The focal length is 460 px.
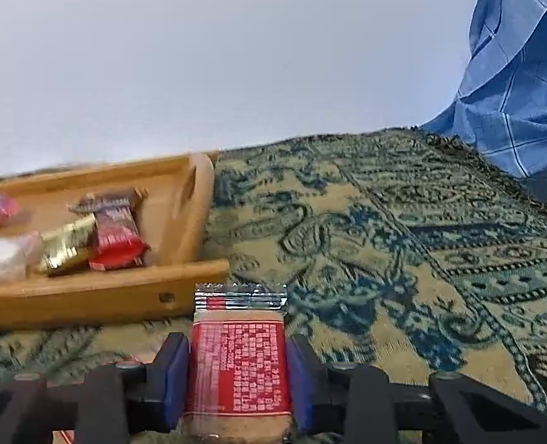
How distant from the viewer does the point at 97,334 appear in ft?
0.727

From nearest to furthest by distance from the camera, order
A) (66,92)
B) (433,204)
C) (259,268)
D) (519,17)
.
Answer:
(259,268), (433,204), (519,17), (66,92)

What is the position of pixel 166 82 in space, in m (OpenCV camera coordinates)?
(-0.155, -0.207, 0.655)

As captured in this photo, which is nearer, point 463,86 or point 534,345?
point 534,345

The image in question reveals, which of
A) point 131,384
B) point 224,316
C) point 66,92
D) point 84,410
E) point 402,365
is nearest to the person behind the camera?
point 84,410

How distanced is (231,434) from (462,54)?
0.723 m

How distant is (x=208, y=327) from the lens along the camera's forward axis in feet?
0.498

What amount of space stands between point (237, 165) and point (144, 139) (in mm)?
240

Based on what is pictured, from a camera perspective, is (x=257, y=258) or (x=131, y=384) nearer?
(x=131, y=384)

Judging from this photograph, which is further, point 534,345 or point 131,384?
point 534,345

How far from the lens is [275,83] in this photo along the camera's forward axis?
0.671 meters

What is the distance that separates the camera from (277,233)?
0.319m

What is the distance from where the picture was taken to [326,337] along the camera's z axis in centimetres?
21.1

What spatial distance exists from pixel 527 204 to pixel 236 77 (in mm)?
450

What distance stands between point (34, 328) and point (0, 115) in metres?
0.567

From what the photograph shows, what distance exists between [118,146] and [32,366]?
1.746ft

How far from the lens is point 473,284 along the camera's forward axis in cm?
24.5

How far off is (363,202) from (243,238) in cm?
10.9

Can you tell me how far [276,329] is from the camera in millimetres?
151

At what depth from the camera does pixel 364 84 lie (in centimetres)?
68.4

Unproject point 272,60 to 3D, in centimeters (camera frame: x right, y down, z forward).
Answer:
(0.0, -23.7, 65.8)

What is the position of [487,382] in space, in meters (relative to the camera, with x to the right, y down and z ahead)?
(0.092, 0.067, 0.176)

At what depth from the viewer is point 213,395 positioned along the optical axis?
0.127m
